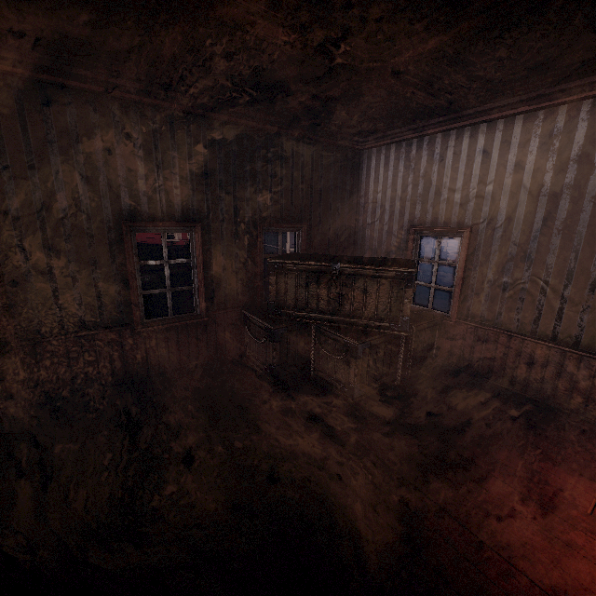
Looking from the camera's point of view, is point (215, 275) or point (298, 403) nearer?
point (298, 403)

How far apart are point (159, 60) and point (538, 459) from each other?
18.9 ft

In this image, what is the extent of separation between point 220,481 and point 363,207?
5.43m

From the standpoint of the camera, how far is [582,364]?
145 inches

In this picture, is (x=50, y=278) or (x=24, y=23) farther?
(x=50, y=278)

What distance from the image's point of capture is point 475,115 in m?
4.28

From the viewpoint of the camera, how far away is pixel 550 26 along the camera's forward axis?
2.47m

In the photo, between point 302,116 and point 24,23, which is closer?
point 24,23

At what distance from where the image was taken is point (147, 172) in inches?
159

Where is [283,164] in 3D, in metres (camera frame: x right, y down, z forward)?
(-0.25, -2.32, 5.16)

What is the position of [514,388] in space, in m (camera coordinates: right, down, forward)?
(3.15, 1.32, 4.34)

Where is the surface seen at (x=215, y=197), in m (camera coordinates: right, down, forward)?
(-1.28, -1.55, 4.62)

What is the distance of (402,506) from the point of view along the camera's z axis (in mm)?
2553

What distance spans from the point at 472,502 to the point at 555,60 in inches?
169

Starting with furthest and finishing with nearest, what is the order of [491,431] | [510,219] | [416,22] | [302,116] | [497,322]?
[302,116]
[497,322]
[510,219]
[491,431]
[416,22]

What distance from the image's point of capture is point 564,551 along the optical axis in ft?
7.29

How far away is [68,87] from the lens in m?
3.37

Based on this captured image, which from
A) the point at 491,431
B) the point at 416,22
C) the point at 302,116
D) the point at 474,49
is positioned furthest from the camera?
the point at 302,116

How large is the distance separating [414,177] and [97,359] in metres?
5.77

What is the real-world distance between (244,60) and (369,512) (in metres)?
4.47

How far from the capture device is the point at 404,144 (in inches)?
209

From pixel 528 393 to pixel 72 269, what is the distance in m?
6.36

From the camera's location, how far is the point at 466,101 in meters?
4.04
